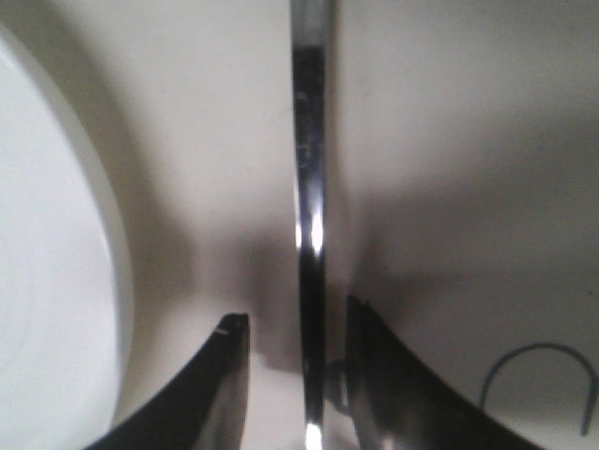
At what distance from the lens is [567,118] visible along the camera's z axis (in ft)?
0.34

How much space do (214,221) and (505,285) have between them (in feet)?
0.24

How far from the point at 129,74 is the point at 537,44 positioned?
0.308 feet

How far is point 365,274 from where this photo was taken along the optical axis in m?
0.12

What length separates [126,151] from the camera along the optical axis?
127 millimetres

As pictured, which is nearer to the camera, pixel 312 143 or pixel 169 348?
pixel 312 143

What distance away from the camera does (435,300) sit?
0.402 feet

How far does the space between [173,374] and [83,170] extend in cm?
6.7

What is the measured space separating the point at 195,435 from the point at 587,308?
9.4 centimetres

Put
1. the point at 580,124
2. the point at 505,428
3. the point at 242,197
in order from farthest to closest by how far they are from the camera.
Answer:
the point at 242,197
the point at 580,124
the point at 505,428

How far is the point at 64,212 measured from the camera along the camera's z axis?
0.12 m

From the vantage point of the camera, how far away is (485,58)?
105 millimetres

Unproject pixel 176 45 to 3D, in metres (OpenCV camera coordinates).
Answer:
(-0.030, -0.043, 0.117)

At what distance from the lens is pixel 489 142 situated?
0.11 metres

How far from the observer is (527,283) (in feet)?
0.38

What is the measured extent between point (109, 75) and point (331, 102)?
5.7cm

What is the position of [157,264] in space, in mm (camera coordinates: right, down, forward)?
(-39, 11, 135)

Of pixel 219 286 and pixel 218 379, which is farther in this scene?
pixel 219 286

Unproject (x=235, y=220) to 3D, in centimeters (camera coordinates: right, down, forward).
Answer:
(-1.7, -0.1, 12.7)

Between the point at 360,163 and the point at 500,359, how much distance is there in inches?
2.35

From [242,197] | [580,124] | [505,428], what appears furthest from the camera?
[242,197]

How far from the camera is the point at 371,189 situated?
0.388 ft

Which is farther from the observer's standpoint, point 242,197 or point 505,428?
point 242,197
